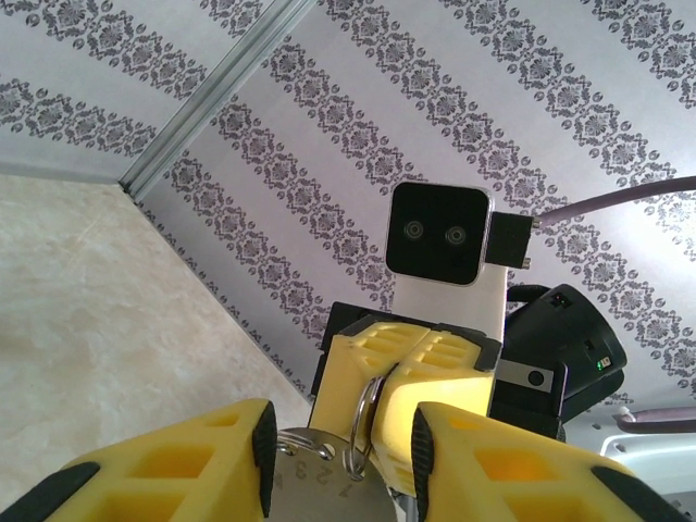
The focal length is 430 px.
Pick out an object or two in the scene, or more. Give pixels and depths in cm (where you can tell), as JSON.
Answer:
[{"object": "round numbered metal tag", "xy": [315, 484], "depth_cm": 10.4}, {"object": "ring", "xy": [362, 420]}]

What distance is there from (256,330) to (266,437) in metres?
0.712

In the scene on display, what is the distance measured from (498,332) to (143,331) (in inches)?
17.33

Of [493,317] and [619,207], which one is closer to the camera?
[493,317]

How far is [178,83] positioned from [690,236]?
2.686 ft

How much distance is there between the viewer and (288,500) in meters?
0.103

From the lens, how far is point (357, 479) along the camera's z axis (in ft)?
0.346

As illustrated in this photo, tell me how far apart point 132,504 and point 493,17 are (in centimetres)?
76.5

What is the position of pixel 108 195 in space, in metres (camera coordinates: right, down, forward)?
(-0.362, -0.108, 0.662)

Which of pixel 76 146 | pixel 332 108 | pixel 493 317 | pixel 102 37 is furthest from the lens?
pixel 332 108

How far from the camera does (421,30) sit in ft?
2.205

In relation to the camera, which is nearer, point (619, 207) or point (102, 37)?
point (102, 37)

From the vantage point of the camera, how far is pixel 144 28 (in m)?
0.547

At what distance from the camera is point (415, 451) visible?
9.0 cm

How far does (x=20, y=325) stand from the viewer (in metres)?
0.384

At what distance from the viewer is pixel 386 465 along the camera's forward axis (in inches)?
4.39

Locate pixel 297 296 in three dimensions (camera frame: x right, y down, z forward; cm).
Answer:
(-7.6, 5.6, 75.7)

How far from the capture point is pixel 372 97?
698 mm
